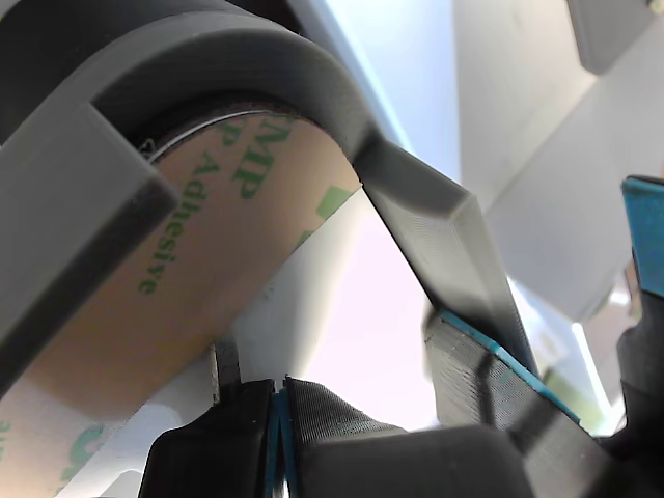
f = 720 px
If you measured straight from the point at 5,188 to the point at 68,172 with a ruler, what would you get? 0.4 inches
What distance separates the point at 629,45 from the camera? 13.7 inches
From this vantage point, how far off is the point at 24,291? 2.8 inches
